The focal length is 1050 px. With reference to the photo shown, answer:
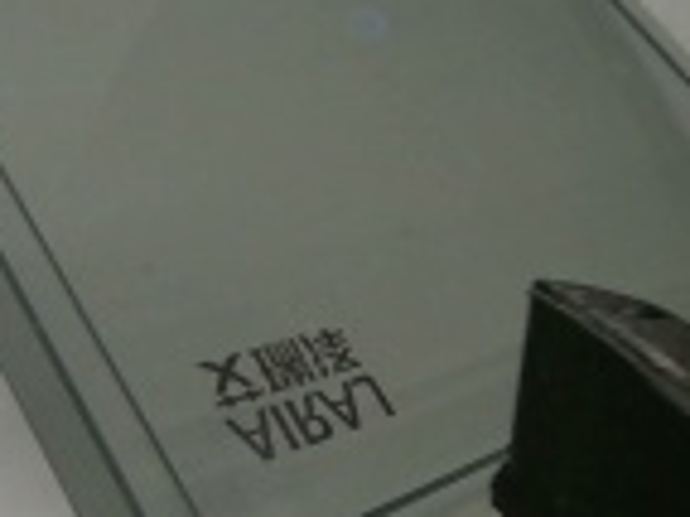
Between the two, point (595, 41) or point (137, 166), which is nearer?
point (137, 166)

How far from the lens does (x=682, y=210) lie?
0.832 ft

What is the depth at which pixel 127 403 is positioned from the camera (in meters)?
0.141

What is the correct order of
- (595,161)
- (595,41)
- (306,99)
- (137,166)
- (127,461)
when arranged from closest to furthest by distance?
(127,461) < (137,166) < (306,99) < (595,161) < (595,41)

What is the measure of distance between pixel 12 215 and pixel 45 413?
0.030 meters

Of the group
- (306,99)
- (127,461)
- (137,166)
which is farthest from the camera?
(306,99)

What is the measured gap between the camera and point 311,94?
0.652ft

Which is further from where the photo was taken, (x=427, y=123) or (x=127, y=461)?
(x=427, y=123)

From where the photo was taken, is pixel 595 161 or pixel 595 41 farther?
pixel 595 41

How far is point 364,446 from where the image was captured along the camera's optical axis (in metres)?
0.163

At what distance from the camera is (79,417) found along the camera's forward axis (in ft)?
0.432

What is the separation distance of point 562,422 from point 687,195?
0.169 metres

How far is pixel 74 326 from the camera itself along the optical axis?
14.1cm

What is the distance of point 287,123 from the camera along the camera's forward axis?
19.1cm

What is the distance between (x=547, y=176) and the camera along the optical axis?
0.229m

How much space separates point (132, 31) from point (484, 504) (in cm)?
9.7

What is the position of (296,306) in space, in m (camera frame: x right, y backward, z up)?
(-0.008, -0.170, -0.008)

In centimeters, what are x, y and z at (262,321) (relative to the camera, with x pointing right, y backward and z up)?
(-1.3, -16.5, -1.0)

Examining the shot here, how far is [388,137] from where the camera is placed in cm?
20.5

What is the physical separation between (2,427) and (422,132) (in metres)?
0.110

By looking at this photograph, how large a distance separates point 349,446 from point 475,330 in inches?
1.59

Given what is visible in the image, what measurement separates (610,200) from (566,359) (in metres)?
0.144

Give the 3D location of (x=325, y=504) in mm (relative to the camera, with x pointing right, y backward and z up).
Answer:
(-3, -153, -36)
